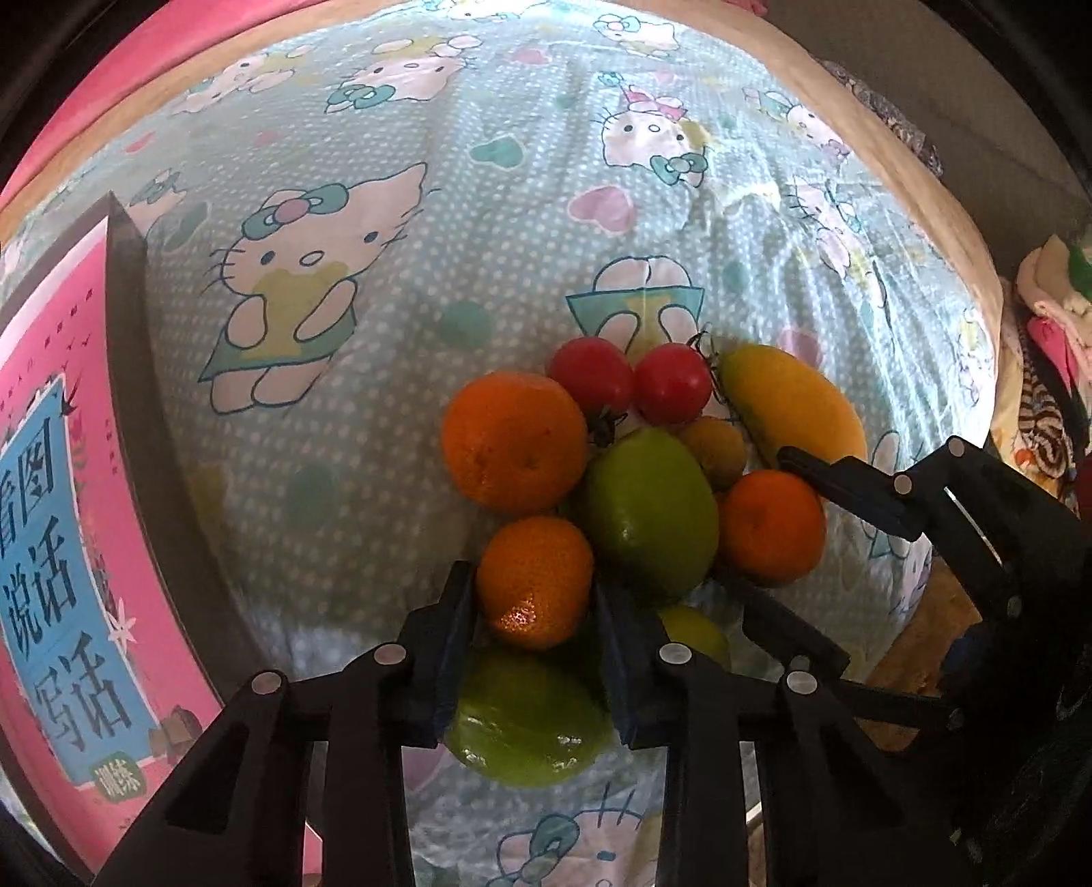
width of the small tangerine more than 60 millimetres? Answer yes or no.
No
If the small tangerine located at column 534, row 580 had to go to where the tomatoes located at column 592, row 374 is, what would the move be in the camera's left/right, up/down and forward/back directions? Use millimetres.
Right by 18 millimetres, up by 58 millimetres, forward by 30 millimetres
